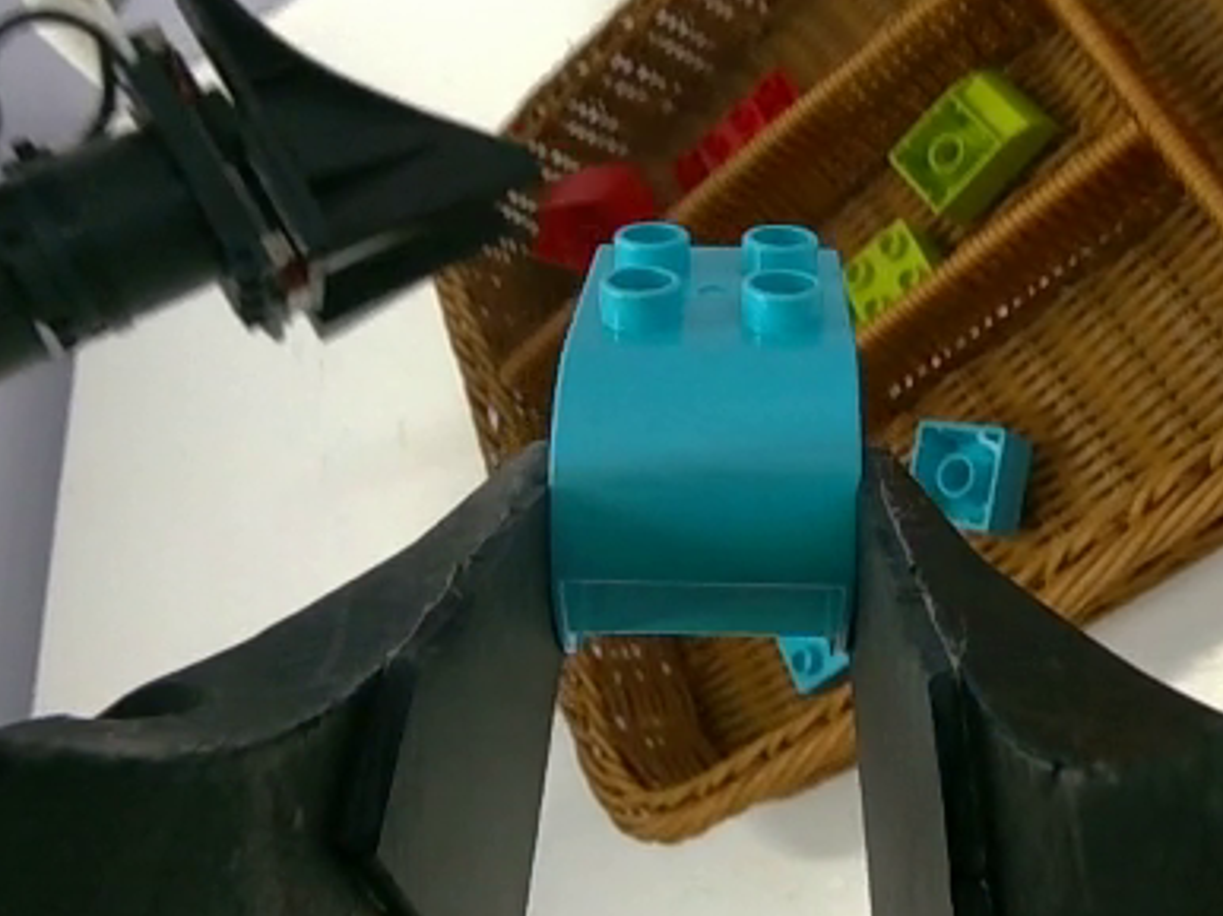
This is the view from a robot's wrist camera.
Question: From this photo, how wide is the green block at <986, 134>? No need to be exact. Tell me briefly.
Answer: Maybe 47 mm.

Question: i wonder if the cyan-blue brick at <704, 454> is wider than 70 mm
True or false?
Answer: False.

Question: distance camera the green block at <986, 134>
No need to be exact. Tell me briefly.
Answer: Roughly 415 mm from the viewpoint.

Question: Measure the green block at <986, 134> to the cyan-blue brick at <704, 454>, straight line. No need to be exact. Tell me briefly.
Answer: ~309 mm

